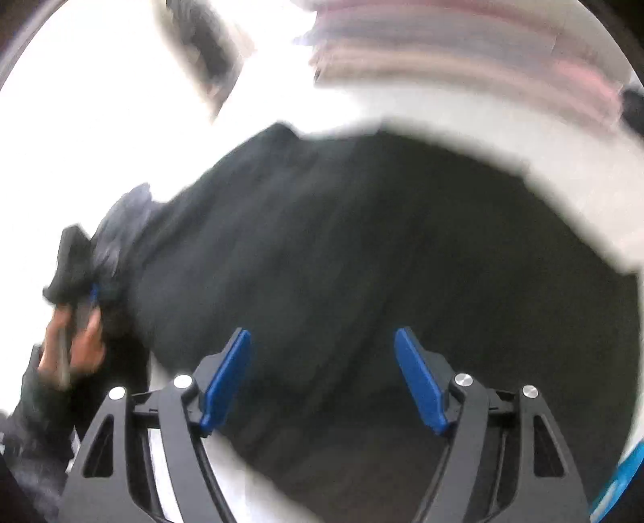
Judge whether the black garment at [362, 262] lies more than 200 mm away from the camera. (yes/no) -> Yes
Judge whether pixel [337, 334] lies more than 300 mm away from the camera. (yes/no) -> No
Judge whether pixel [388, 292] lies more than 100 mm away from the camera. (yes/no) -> Yes
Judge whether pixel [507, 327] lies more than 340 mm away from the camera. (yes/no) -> No
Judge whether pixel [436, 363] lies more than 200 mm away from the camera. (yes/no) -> No
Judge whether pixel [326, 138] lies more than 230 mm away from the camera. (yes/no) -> Yes
